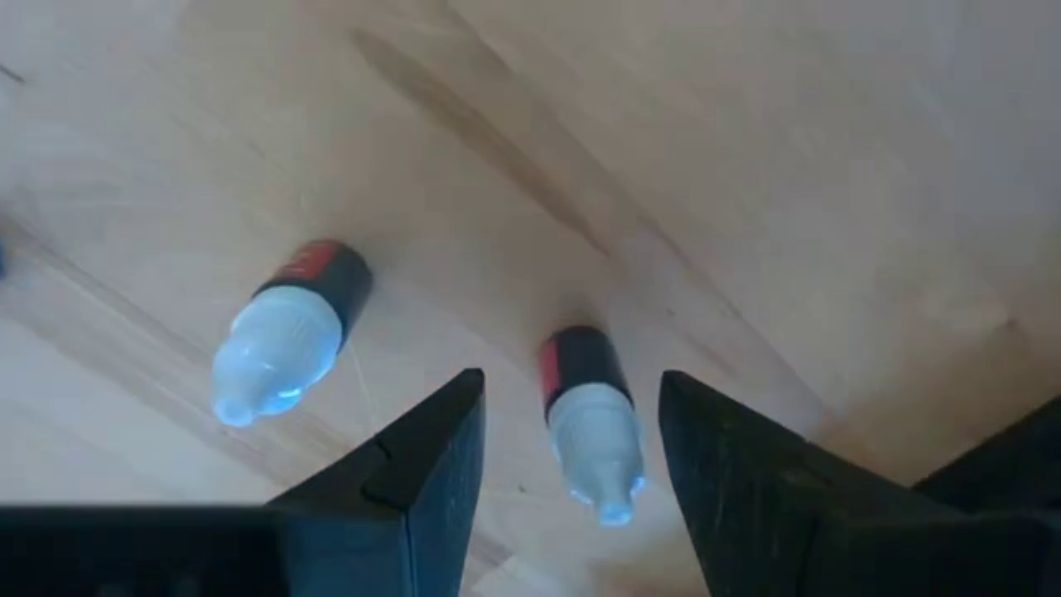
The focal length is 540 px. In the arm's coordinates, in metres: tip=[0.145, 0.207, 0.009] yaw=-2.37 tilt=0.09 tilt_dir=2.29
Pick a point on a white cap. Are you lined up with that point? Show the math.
White cap: pixel (594, 430)
Spot straight below the gripper: (580, 388)
Error right in the picture ~ 0.001 m
Error up in the picture ~ 0.004 m
Picture right, in the arm's axes = (cos(yaw), sin(yaw)) = (cos(-2.37), sin(-2.37)) = (-0.717, -0.697)
Picture up, in the arm's axes = (-sin(yaw), cos(yaw)) = (0.697, -0.717)
Move = error right * picture right + error up * picture up = 0.001 * (-0.717, -0.697) + 0.004 * (0.697, -0.717) = (0.002, -0.004) m
New position = tip + move = (0.145, 0.207) + (0.002, -0.004) = (0.147, 0.203) m
Distance to move = sqrt(0.002**2 + (-0.004)**2) = 0.004 m
Lined up (within 0.02 m)? 0.004 < 0.02, so yes
